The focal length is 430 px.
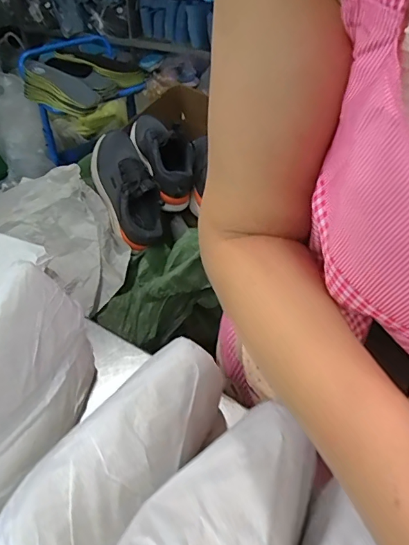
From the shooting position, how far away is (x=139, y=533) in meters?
0.30

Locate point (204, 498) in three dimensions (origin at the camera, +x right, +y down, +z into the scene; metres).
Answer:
(-0.002, 0.148, 0.308)

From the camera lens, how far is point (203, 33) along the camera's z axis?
157.8 centimetres

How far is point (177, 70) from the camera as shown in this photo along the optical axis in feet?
6.24

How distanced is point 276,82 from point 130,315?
0.73 meters

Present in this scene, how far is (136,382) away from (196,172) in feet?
2.20

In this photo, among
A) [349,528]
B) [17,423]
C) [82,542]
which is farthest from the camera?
[17,423]

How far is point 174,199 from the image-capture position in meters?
0.96

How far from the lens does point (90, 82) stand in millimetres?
1310

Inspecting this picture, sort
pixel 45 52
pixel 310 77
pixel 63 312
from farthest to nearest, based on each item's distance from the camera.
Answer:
pixel 45 52
pixel 63 312
pixel 310 77

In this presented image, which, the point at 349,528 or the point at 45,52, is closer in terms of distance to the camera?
the point at 349,528

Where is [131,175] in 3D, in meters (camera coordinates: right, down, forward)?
(-0.160, -0.213, 0.904)

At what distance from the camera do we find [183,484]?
0.33 metres

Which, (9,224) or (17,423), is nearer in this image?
(17,423)

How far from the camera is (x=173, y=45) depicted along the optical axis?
73.09 inches

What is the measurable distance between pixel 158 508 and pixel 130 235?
685 mm

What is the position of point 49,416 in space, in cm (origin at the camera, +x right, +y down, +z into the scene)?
(-15.1, 13.8, 42.0)

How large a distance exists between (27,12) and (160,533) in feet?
7.63

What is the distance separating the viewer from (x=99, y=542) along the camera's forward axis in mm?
339

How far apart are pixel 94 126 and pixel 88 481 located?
5.709 feet

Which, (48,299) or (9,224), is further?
(9,224)

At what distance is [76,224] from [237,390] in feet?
1.58

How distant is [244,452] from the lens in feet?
1.06
